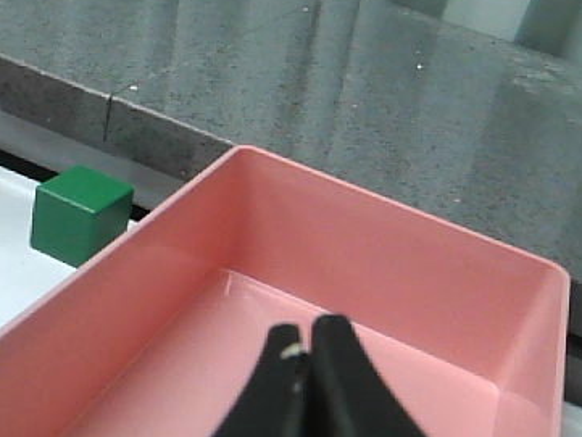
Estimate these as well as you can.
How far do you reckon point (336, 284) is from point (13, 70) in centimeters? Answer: approx 29.4 cm
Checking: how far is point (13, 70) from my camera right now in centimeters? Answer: 60.6 cm, roughly.
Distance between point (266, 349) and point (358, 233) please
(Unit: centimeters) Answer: Approximately 44.9 cm.
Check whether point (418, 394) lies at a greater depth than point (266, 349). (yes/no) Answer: Yes.
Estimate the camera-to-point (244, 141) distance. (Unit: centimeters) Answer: Roughly 58.0 cm from the viewpoint.
